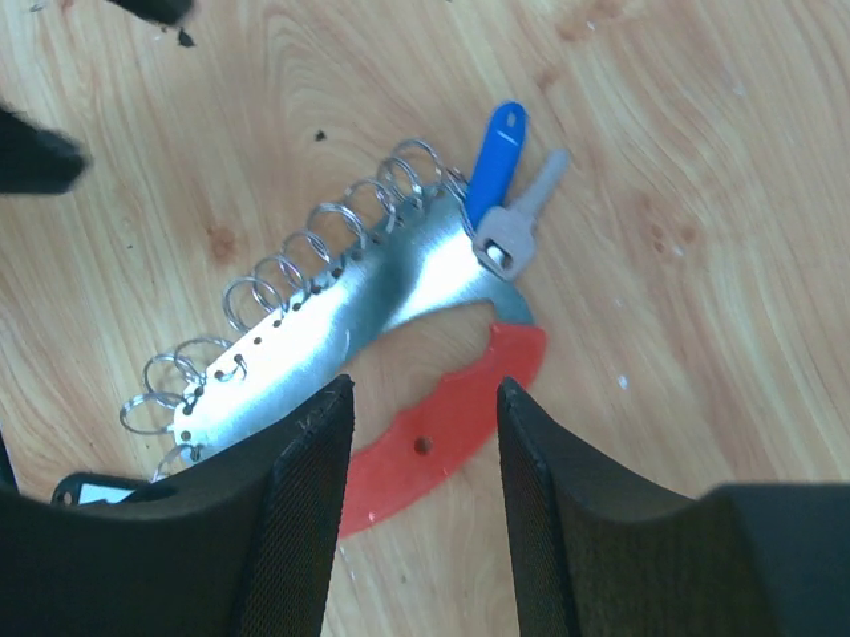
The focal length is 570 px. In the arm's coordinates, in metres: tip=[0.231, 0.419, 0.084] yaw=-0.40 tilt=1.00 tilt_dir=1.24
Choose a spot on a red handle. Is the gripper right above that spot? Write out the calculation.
Red handle: pixel (437, 431)
Spot straight below the gripper: (447, 390)
Gap right in the image: about -0.004 m
Gap up in the image: about -0.015 m
Image right, in the arm's axes = (cos(yaw), sin(yaw)) = (cos(-0.40), sin(-0.40)) = (0.921, -0.389)
Image up, in the arm's axes = (-sin(yaw), cos(yaw)) = (0.389, 0.921)
Move = gap right * image right + gap up * image up = -0.004 * (0.921, -0.389) + (-0.015) * (0.389, 0.921) = (-0.010, -0.012) m
New position = tip + move = (0.231, 0.419) + (-0.010, -0.012) = (0.221, 0.407) m
Length of the move = sqrt((-0.010)^2 + (-0.012)^2) = 0.016 m
Lined up (within 0.02 m)? 0.016 < 0.02, so yes
